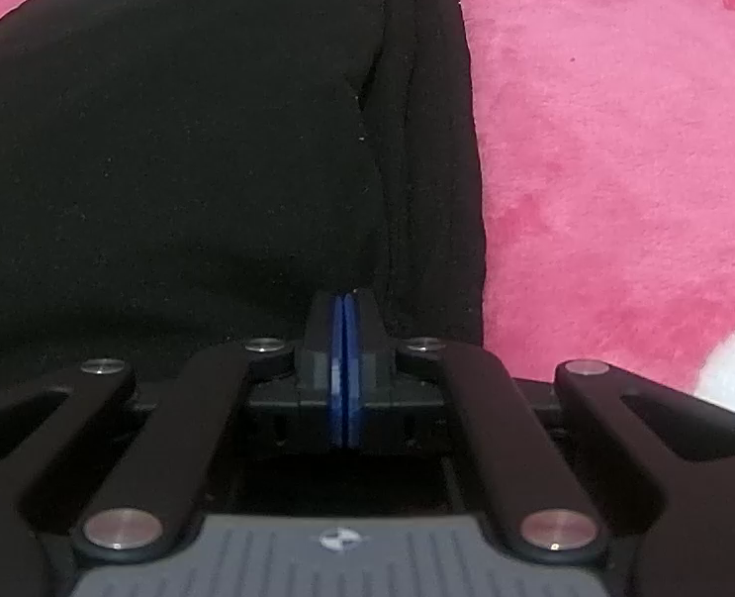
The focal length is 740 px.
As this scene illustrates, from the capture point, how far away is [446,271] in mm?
168

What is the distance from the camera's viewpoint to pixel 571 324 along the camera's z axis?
15.7cm

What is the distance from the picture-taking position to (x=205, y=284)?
0.545 feet

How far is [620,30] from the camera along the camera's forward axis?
0.892 ft

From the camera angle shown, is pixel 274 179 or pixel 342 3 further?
pixel 342 3

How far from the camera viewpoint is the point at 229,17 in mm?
254

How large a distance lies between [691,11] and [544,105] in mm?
116

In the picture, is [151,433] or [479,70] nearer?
[151,433]

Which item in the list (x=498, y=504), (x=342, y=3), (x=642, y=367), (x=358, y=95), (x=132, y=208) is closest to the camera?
(x=498, y=504)

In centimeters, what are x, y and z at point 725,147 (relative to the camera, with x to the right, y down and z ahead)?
(10.9, -4.1, 20.1)

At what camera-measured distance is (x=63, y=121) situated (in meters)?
0.212

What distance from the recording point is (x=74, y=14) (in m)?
0.288

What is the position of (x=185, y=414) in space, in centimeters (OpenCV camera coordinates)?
(-2.1, 1.4, 8.3)

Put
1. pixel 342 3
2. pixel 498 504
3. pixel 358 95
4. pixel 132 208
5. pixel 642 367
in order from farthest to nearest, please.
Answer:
pixel 342 3, pixel 358 95, pixel 132 208, pixel 642 367, pixel 498 504

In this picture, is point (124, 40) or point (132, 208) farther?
point (124, 40)

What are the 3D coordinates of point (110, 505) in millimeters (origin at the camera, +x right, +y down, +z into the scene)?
(-23, 20, 63)

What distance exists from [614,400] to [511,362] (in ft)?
0.223

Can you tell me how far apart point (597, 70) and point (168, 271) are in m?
0.168

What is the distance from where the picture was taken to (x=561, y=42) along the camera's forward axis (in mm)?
268

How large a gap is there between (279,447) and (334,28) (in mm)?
186

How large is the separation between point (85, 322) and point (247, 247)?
41 millimetres

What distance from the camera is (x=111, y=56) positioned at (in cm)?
24.1

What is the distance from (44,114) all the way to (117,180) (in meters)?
0.054
